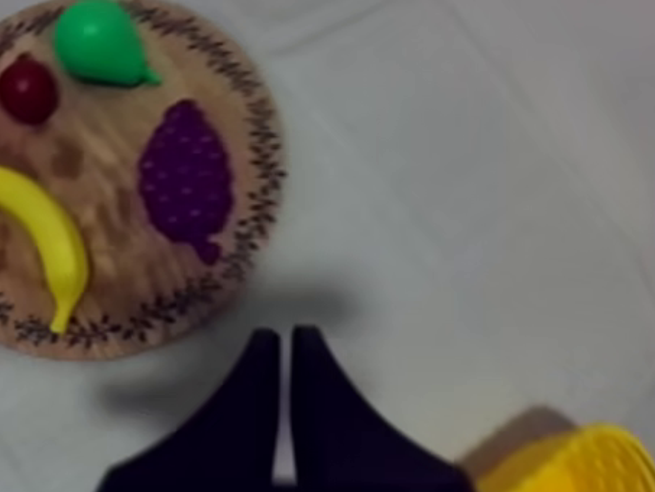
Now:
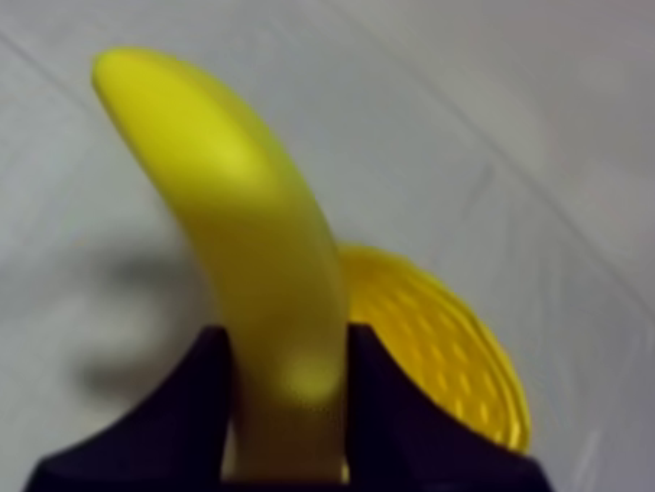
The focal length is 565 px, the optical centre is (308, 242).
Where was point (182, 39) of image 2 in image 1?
[483, 199]
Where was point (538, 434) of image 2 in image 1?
out of view
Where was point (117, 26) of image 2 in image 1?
[434, 172]
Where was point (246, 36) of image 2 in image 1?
[529, 209]
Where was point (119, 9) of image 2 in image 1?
[436, 155]
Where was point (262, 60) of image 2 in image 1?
[537, 232]
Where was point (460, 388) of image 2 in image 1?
out of view
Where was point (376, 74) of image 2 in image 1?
[611, 262]
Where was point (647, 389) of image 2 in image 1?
out of view
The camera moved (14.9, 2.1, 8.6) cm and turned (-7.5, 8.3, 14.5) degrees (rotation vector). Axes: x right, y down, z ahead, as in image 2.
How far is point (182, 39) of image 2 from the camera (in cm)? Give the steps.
Same point in image 1: (483, 199)
Lens distortion: too large to triangulate
Depth by eye ≈ 37.4 cm
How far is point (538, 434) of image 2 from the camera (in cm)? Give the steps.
Same point in image 1: out of view, so can't triangulate
Depth by eye ≈ 39.9 cm
